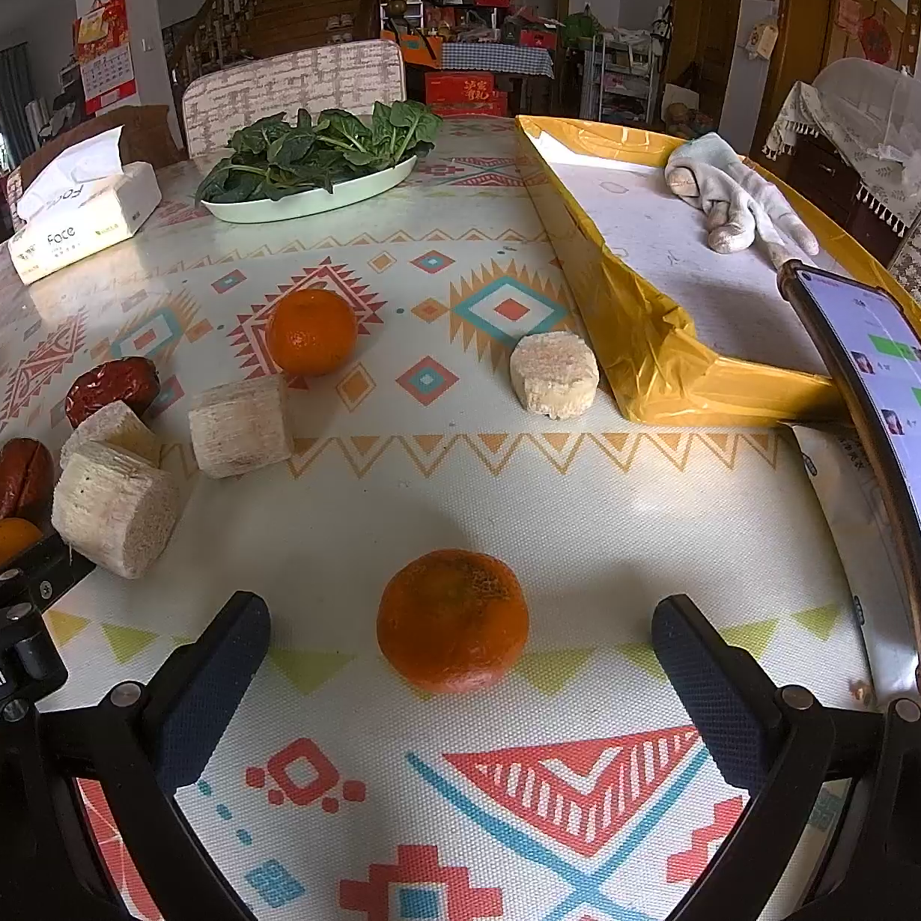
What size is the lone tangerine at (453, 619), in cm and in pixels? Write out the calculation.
True size: about 3.2 cm
Endpoints: (376, 624), (529, 616)
Size in the image = sqrt((529 - 376)^2 + (624 - 616)^2) = 153 px
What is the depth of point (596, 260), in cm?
14.8
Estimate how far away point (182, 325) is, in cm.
19.4
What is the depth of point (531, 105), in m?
2.412
